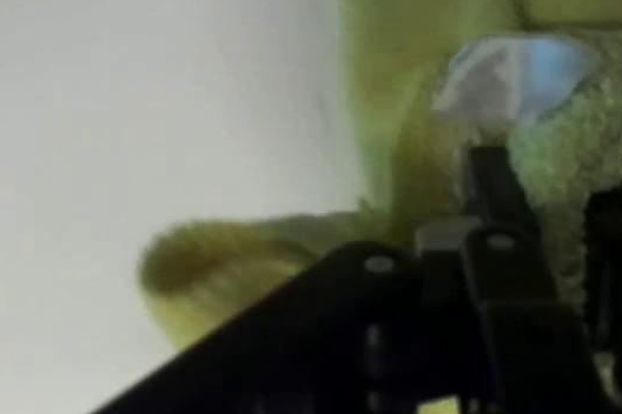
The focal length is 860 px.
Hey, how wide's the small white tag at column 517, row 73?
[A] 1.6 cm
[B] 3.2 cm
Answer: A
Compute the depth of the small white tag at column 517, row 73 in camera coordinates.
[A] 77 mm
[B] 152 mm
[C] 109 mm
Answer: B
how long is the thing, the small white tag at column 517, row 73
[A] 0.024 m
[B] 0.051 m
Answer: A
